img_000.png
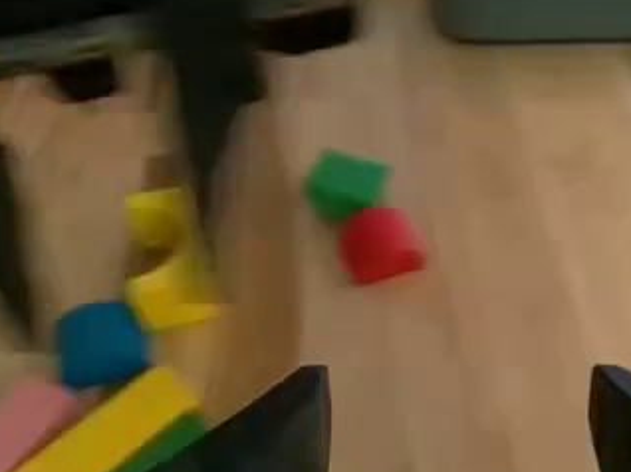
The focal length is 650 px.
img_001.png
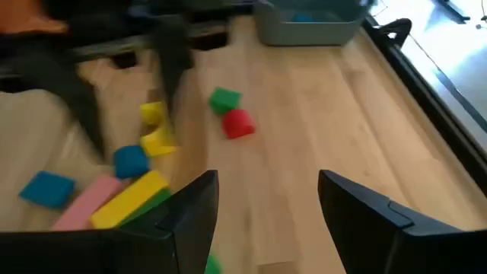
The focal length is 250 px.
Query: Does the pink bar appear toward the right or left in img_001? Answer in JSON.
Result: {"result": "left"}
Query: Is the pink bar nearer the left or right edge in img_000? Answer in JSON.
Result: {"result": "left"}
